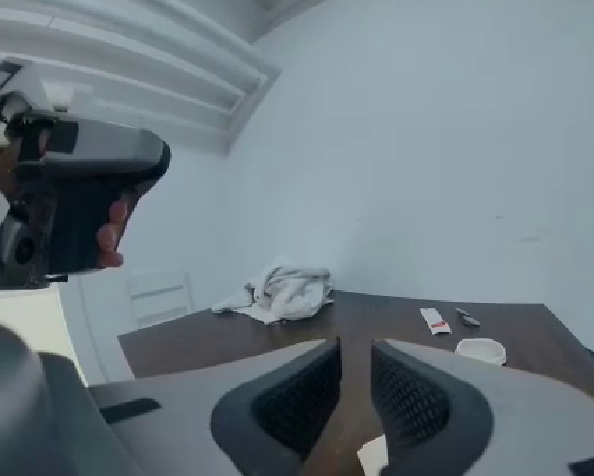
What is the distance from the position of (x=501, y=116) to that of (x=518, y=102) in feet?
0.337

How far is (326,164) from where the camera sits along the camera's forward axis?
3.375ft

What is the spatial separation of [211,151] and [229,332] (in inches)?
55.28

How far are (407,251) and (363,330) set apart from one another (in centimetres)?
39.5

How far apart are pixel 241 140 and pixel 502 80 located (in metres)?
1.587

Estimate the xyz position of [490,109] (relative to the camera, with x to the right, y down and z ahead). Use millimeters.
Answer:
(719, -517, 522)

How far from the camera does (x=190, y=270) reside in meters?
1.468

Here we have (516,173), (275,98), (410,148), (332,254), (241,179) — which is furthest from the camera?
(241,179)

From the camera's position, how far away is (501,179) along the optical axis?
530mm

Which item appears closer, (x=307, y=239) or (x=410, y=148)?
(x=410, y=148)

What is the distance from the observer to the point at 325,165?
1.035 meters

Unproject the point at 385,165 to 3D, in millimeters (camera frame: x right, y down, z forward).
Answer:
(373, -319, 830)

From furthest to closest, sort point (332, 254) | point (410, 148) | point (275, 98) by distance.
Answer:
point (275, 98) → point (332, 254) → point (410, 148)

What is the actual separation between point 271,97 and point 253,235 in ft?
3.056

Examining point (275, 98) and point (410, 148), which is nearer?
point (410, 148)

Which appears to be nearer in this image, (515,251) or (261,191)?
(515,251)

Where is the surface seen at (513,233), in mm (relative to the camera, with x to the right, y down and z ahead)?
(773, -12, 513)

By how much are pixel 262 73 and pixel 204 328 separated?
1.515 m

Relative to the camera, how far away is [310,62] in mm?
1085

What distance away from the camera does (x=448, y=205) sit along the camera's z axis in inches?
26.42

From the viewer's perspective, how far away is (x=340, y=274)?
1.011 m

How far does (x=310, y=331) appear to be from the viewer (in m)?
0.638

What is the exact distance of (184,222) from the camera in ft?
4.799
